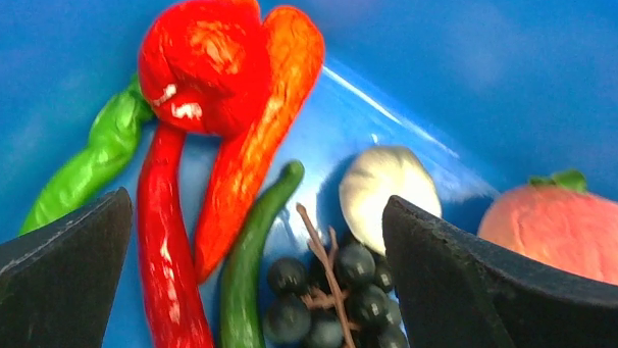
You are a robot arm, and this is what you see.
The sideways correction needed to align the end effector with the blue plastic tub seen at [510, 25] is 102 millimeters right.
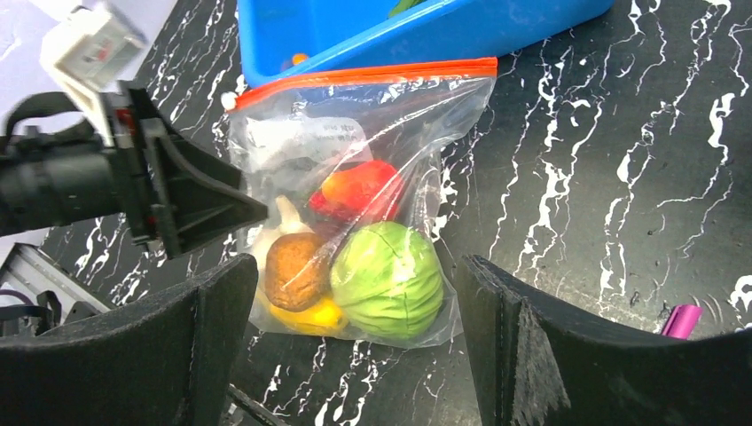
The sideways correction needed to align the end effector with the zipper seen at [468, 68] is 79 millimeters right.
